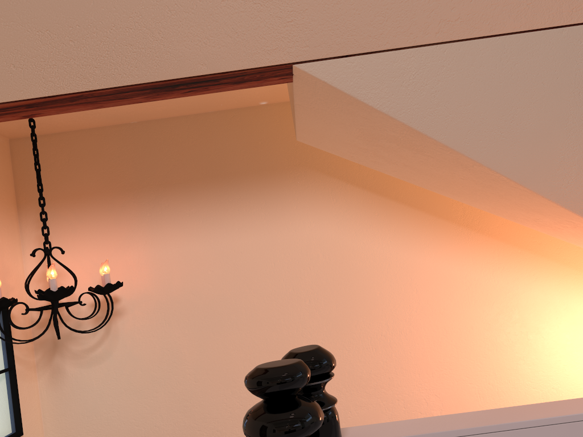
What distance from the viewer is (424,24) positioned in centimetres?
127

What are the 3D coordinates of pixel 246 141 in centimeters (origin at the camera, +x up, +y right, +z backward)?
(51, -24, -267)

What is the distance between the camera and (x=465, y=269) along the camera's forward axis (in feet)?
8.50

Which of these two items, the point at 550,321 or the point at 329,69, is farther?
the point at 550,321

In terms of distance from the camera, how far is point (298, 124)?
186cm

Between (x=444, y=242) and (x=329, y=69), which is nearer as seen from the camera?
(x=329, y=69)

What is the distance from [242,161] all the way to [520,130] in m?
1.52

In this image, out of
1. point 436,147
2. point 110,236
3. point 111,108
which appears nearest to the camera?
point 436,147

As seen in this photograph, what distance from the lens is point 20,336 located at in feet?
8.29

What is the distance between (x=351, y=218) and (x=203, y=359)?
3.48ft

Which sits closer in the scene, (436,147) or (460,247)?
(436,147)

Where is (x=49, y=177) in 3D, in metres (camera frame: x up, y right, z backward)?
(0.33, -1.28, -2.68)

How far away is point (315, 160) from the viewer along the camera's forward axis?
2.65m

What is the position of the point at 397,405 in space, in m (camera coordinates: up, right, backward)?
(-0.86, 0.54, -2.58)

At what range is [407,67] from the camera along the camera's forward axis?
4.41 ft

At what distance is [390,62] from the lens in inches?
52.5

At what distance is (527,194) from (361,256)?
3.57 feet

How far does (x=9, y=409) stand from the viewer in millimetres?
2349

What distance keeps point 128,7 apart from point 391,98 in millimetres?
702

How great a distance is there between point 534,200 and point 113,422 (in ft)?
7.37

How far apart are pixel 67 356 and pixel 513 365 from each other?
2.30 meters

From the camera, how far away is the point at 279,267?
2.61m

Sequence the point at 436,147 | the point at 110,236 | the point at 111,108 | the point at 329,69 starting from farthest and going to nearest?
1. the point at 110,236
2. the point at 111,108
3. the point at 436,147
4. the point at 329,69
